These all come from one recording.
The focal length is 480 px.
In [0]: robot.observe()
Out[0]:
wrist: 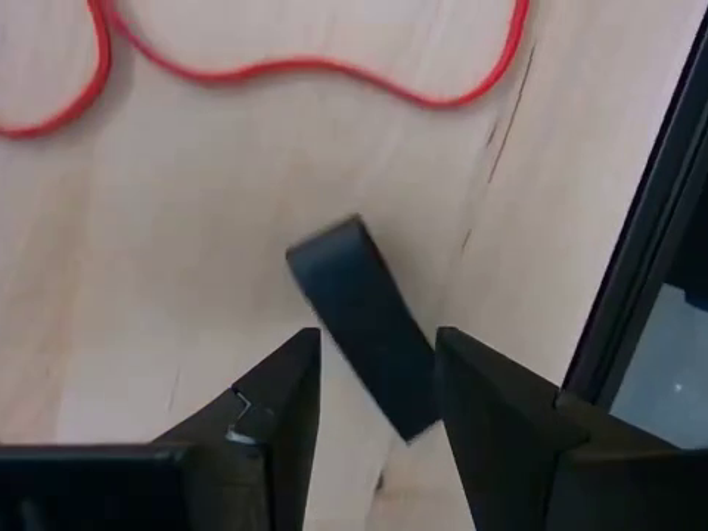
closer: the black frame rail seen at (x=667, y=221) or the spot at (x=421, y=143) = the spot at (x=421, y=143)
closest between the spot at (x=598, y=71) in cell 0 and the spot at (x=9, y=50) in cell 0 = the spot at (x=9, y=50) in cell 0
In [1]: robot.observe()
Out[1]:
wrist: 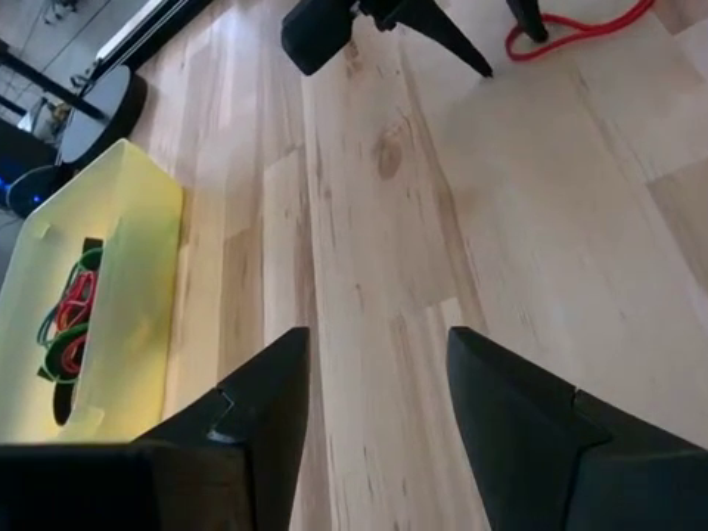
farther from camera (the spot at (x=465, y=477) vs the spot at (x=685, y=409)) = the spot at (x=465, y=477)
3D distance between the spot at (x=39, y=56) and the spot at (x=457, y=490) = 204 inches
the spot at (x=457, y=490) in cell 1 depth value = 8 inches
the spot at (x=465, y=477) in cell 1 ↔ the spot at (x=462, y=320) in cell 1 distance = 3 inches
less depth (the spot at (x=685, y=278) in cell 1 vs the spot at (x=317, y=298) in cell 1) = the spot at (x=685, y=278) in cell 1
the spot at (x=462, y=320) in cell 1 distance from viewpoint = 9 inches
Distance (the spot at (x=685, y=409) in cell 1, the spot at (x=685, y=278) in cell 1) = 2 inches
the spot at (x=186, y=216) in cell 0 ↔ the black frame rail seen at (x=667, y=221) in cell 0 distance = 5 inches
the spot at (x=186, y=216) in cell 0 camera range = 4 inches
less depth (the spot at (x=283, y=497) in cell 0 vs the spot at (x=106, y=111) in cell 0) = the spot at (x=283, y=497) in cell 0
